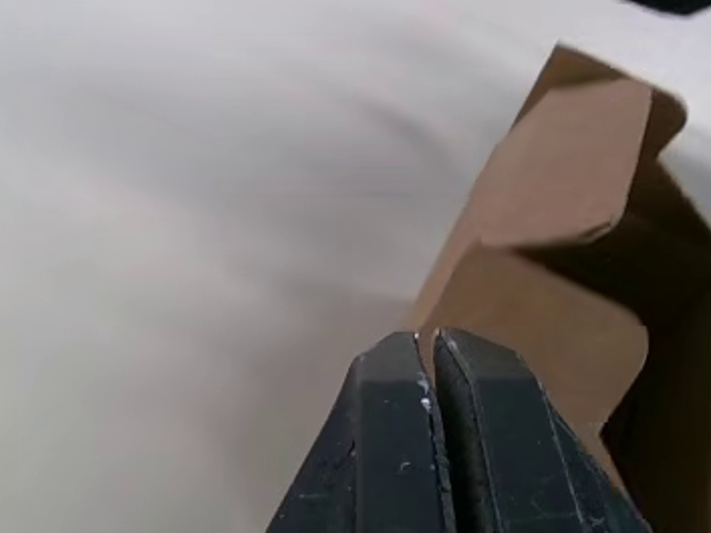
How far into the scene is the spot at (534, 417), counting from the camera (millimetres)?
70 millimetres.
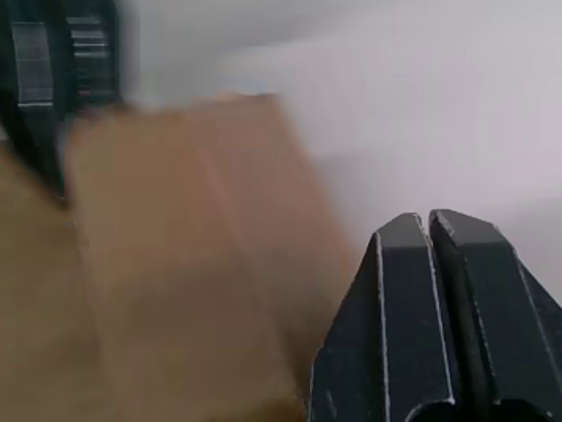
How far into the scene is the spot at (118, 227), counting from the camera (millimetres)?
104 millimetres.
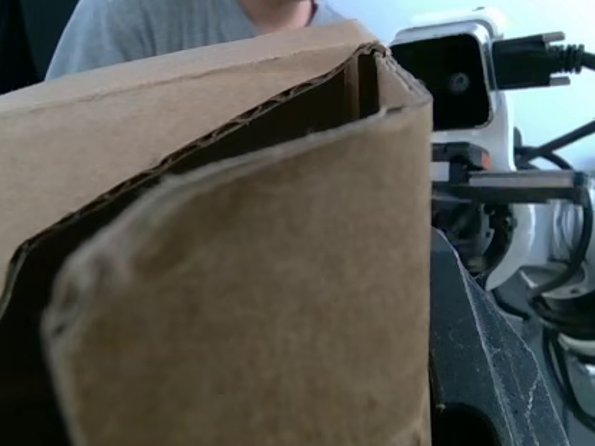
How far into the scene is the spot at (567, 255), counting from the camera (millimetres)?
294 millimetres.
